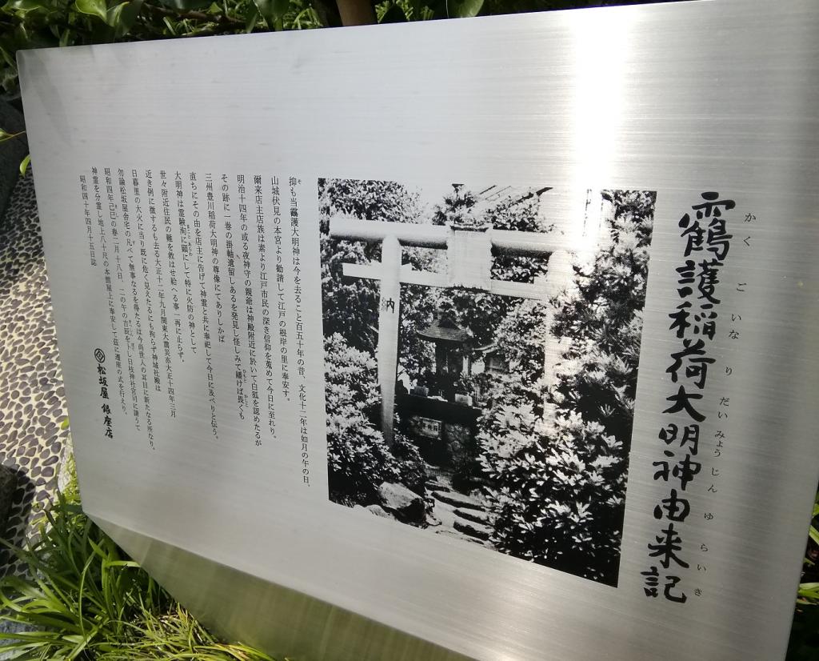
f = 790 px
Check whether the black and white photograph measures more than 0.5m from side to side. (Y/N) N
What distance is the black and white photograph from the camera at, in m? 0.506m
